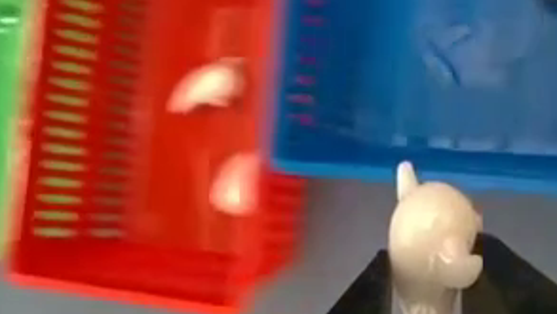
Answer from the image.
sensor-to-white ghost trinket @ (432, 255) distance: 4.1 in.
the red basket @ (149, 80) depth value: 12.1 in.
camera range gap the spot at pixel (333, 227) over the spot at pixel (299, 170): 2.1 in.
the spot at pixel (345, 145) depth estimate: 9.5 in.
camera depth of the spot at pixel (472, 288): 3.5 in.
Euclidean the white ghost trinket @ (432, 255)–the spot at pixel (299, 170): 3.9 in.
